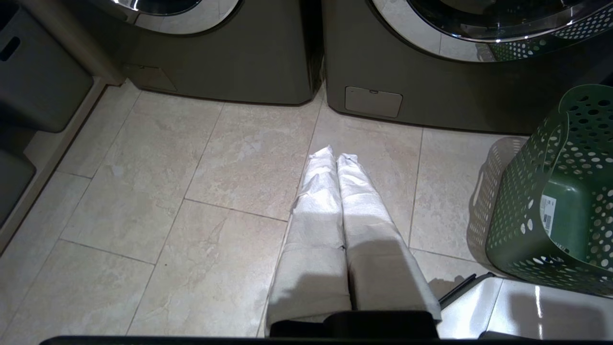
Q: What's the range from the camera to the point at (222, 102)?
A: around 112.7 cm
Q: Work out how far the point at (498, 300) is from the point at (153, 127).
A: around 113.0 cm
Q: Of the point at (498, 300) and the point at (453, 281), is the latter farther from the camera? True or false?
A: true
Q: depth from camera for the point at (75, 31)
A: around 95.2 cm
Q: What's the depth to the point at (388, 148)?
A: around 98.1 cm
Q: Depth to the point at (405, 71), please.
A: around 78.6 cm
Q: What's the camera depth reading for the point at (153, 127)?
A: around 111.8 cm
